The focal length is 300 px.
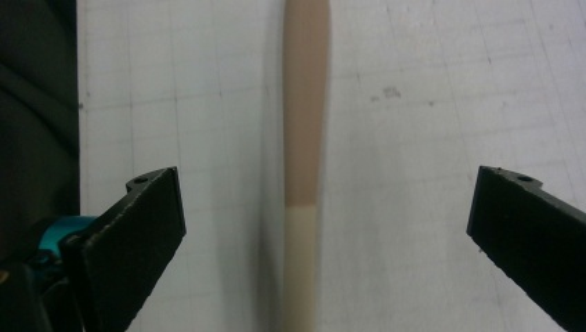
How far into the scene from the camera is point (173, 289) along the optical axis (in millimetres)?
141

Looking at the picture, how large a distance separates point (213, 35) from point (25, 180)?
14.4 cm

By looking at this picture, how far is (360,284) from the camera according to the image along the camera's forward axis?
14.0 cm

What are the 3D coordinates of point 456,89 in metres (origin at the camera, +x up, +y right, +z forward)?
(0.040, 0.085, 0.155)

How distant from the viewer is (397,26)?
6.34 inches

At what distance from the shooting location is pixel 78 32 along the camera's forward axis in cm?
16.3

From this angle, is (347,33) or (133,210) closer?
(133,210)

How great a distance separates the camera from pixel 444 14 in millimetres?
162

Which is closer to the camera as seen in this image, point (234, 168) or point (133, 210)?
point (133, 210)

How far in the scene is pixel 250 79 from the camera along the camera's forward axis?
6.18 inches

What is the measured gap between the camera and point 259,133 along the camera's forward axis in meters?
0.152

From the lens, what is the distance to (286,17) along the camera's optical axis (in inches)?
6.39

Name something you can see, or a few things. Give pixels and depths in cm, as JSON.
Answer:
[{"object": "blurred wooden spoon", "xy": [304, 159], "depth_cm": 14.9}]

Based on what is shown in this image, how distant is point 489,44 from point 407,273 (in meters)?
0.127

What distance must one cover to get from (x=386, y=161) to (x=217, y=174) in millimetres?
84

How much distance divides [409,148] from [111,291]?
0.442 feet

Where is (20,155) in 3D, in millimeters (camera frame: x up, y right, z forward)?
(6, -166, 181)
